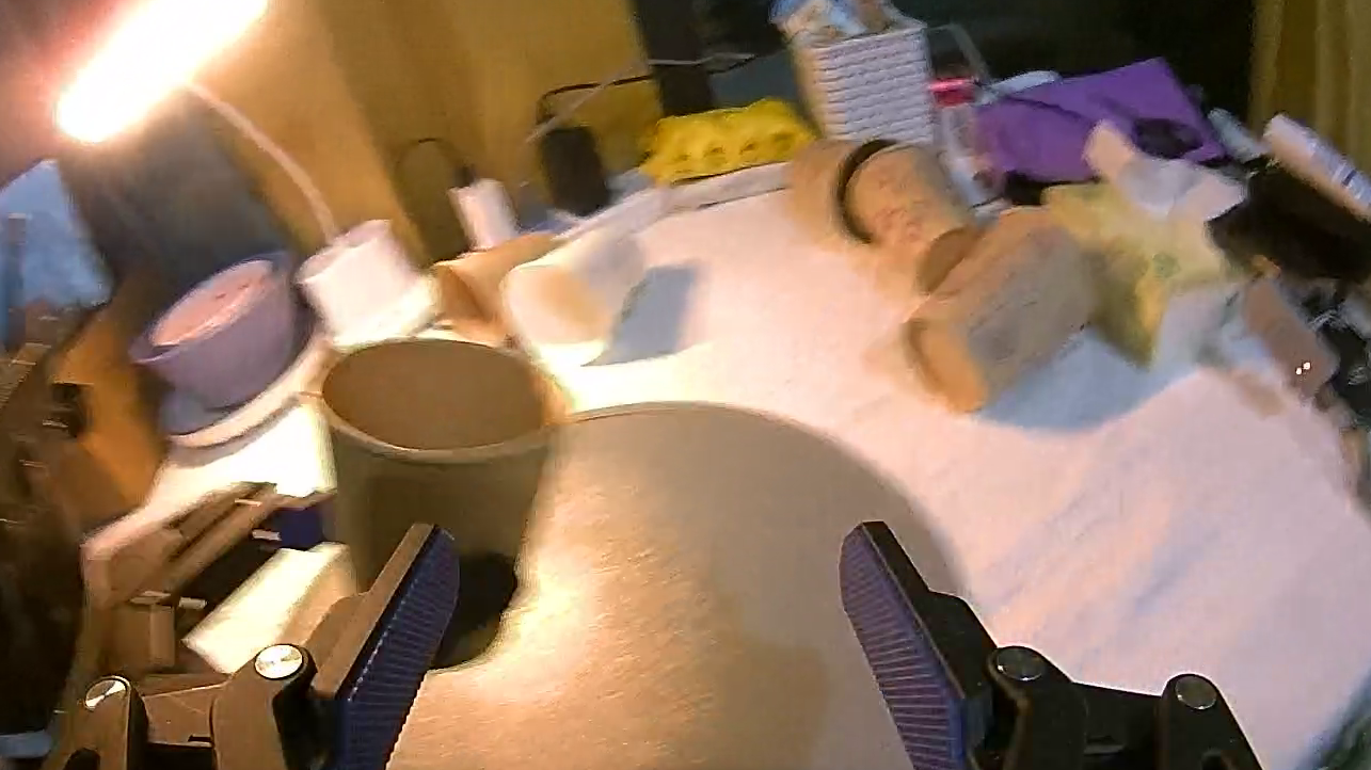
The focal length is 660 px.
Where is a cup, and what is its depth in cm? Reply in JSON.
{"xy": [564, 300], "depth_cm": 40.7}
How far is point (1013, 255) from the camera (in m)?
0.27
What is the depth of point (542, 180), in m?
0.54
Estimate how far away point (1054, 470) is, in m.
0.25
